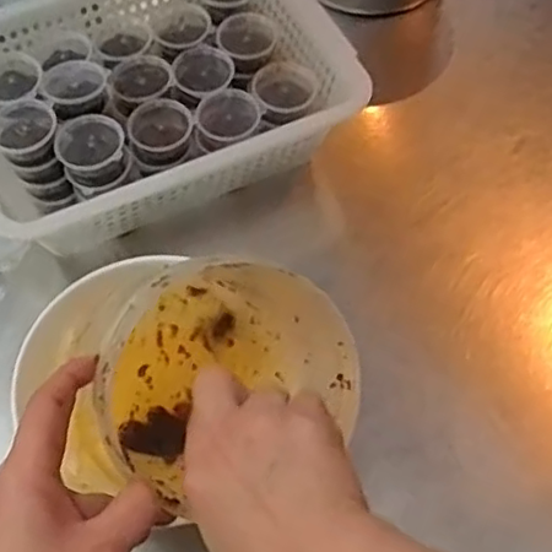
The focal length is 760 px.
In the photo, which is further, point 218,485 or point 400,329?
point 400,329

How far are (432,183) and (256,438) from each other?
0.397 metres

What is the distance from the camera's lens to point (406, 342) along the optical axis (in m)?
0.597

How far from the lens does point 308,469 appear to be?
32.9cm

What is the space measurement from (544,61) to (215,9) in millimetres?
315

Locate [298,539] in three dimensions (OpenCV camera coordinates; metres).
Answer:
(0.009, 0.108, 0.313)

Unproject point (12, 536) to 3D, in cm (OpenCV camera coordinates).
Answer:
(-11.2, 11.1, 31.4)

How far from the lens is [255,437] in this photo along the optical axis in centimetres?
34.5

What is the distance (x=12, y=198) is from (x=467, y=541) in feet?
1.407

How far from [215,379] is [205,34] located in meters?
0.382

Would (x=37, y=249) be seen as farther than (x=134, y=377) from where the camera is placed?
Yes

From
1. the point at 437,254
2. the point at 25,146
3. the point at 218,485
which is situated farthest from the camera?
the point at 437,254

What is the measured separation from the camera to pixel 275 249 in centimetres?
63.9

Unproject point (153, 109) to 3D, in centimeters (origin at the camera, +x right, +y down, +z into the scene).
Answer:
(-10.0, -13.5, 62.0)

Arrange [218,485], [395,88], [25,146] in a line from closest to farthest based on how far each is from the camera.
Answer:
1. [218,485]
2. [25,146]
3. [395,88]

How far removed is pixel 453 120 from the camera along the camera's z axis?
71.4 centimetres

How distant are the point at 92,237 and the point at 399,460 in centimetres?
29.7

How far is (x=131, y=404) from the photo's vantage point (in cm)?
52.6

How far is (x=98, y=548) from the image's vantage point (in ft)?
1.060

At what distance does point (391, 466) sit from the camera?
1.825ft

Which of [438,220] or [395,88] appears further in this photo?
[395,88]

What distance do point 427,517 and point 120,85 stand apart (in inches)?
16.32

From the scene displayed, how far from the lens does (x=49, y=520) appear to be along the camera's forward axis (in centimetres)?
32.1
